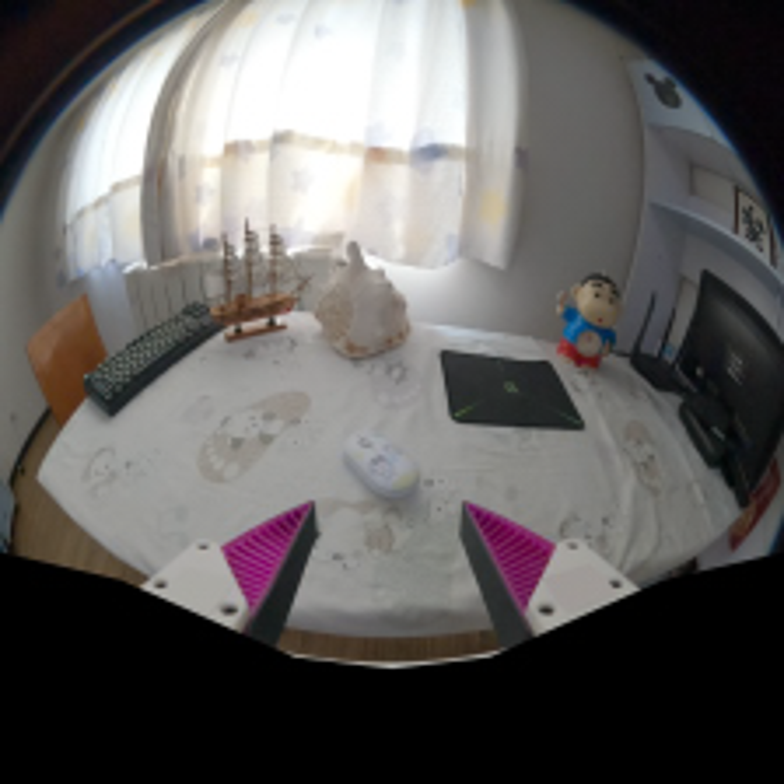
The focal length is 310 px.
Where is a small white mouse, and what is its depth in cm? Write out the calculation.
Pixel: (383, 467)
Edge pixels: (365, 479), (395, 449)
Size in the image = sqrt((395 - 365)^2 + (479 - 449)^2) = 42 px
True size: about 4.9 cm
Depth = focal length * true size / size in the image = 310 * 4.9 / 42 = 36.2 cm
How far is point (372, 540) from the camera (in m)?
0.28
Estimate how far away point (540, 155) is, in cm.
58.5
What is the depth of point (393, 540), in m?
0.28
